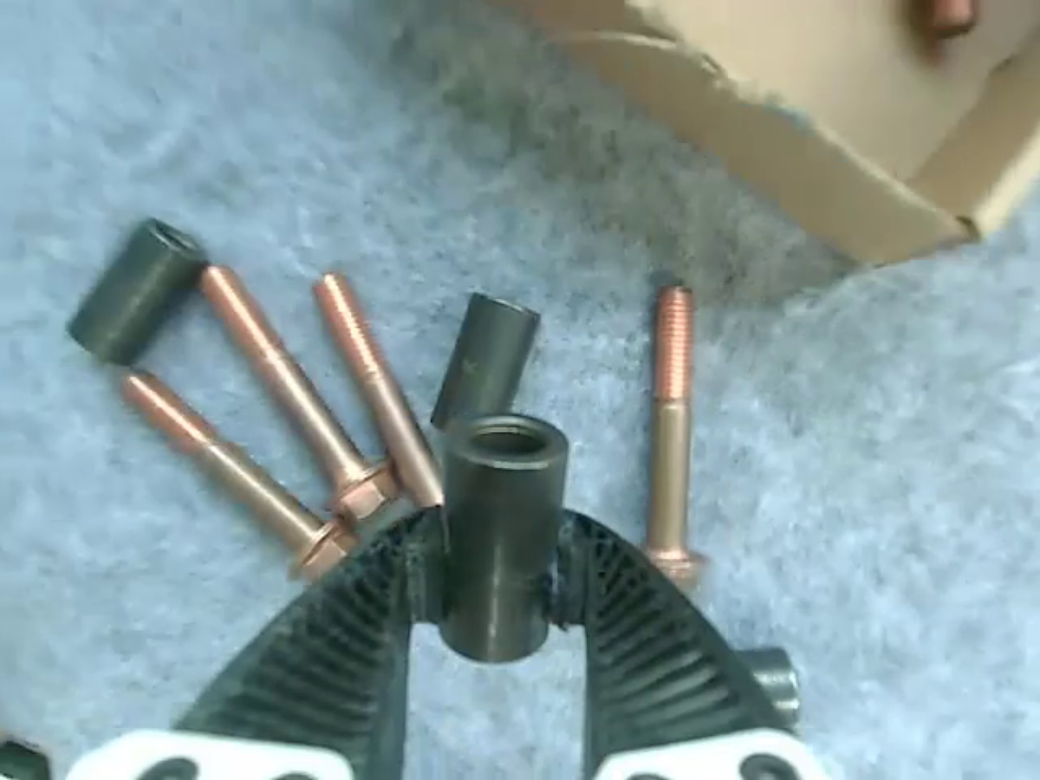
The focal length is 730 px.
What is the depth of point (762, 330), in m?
0.184
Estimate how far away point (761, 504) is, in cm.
18.6
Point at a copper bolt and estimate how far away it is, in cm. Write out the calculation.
Location: (363, 486)
Endpoints: (231, 270), (374, 510)
Apparent span = √((374 - 231)² + (510 - 270)²) = 279 px
True span ≈ 7.2 cm
Depth = focal length · true span / apparent span = 730 · 7.2 / 279 = 18.8 cm
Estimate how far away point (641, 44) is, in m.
0.142
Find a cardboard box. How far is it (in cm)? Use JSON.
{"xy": [897, 145], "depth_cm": 17.8}
